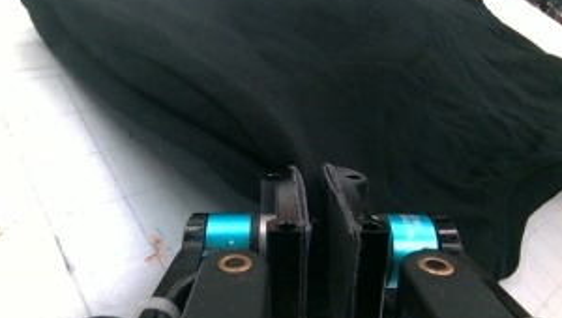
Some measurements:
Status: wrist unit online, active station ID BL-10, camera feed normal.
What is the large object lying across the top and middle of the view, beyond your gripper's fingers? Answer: A piece of dark cloth
Roughly how far is pixel (538, 0) from the garment at pixel (325, 70) in the actual scene? Reply in plain English. Answer: About 374.1 centimetres apart.
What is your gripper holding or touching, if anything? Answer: Apparently a fold of the fabric
how far away is the garment at pixel (325, 70) from the camera in this shot
Reply in plain English. Answer: 23.2 centimetres or so.
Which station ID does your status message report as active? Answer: The active station ID is BL-10.
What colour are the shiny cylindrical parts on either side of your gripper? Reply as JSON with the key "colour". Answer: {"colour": "turquoise blue"}
